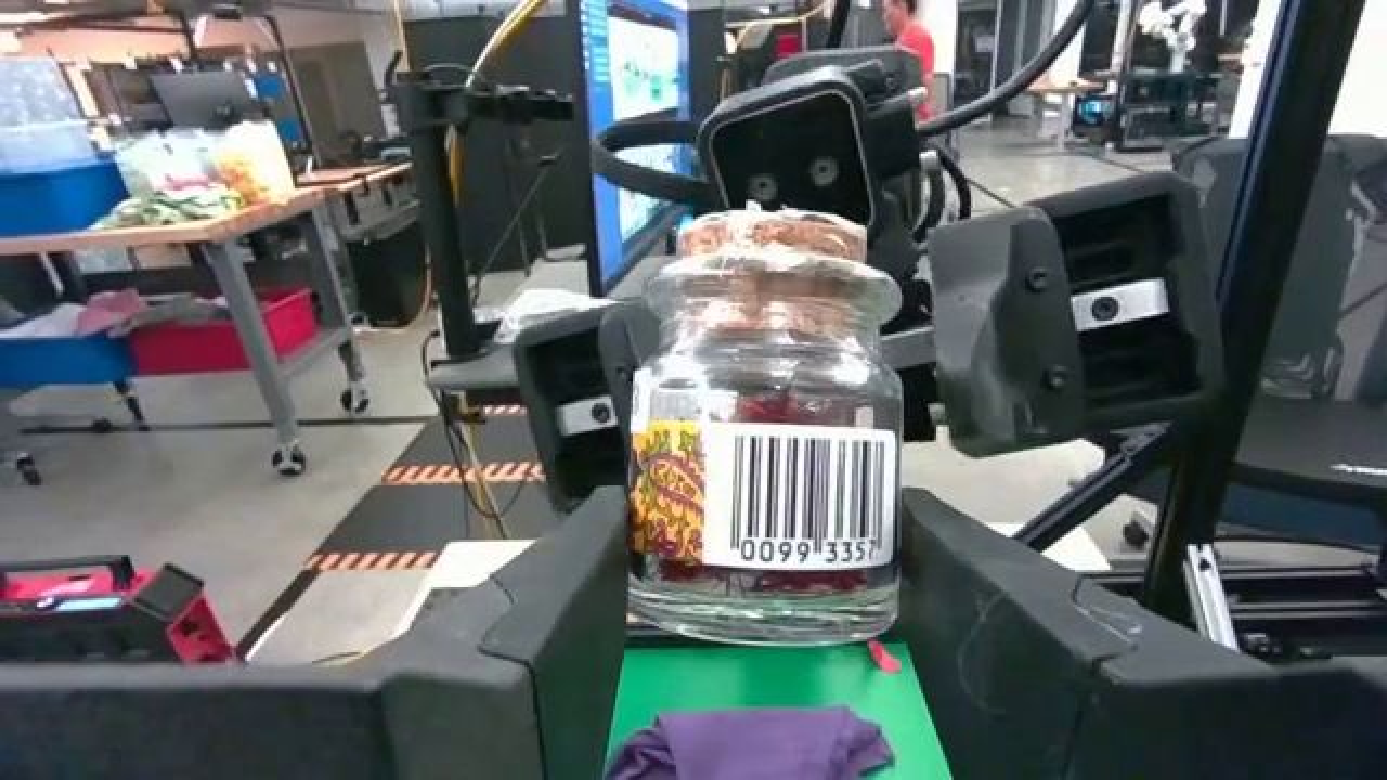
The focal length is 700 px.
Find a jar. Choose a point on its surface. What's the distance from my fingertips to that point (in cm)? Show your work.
Where the fingertips would meet: pixel (765, 519), depth ≈ 11.0 cm
Jar: pixel (768, 386), depth ≈ 8.8 cm
Ahead = object depth - fingertip depth = 8.8 - 11.0 = -2.2 cm
Right of the fingertips ≈ -0.2 cm
Down from the fingertips ≈ -2.0 cm
Straight-line distance = √(ahead² + right² + down²) = √((-2.2)² + (-0.2)² + (-2.0)²) = 3.0 cm
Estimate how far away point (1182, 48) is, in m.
5.18
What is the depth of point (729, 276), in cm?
9.2
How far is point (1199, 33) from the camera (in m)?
5.13
